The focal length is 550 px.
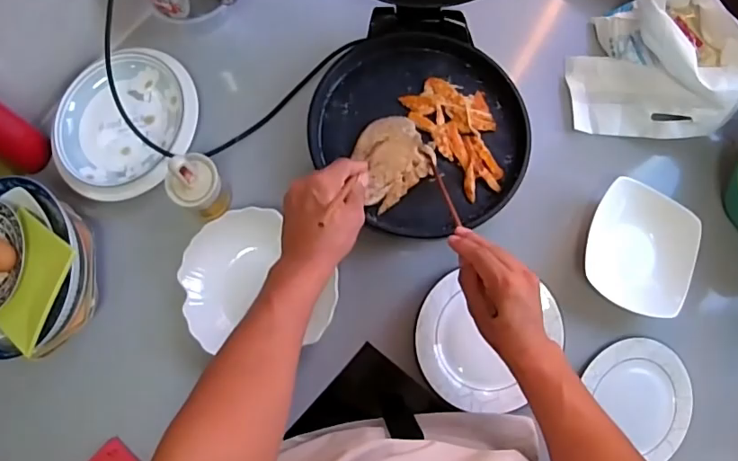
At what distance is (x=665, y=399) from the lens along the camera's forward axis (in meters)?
0.656

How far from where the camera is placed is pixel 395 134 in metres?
0.683

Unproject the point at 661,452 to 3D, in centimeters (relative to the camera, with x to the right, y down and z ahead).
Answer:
(40.3, 30.7, 64.0)

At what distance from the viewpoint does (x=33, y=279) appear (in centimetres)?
55.9

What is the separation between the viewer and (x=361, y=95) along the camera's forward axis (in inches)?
27.64

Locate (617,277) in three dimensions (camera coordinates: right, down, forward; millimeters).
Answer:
(320, 60, 659)

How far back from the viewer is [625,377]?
2.199 feet

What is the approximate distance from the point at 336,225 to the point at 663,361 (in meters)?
0.494

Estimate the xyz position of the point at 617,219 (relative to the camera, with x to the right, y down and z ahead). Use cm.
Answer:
(31.8, -1.4, 65.9)

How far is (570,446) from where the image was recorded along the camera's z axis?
46.1 cm

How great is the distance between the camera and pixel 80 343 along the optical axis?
0.641m

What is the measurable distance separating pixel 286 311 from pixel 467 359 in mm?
293

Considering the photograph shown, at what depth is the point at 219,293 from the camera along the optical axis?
0.626 m

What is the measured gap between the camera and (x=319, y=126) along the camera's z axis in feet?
2.238

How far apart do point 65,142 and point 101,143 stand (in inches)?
2.07

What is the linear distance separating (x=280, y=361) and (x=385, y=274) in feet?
0.832
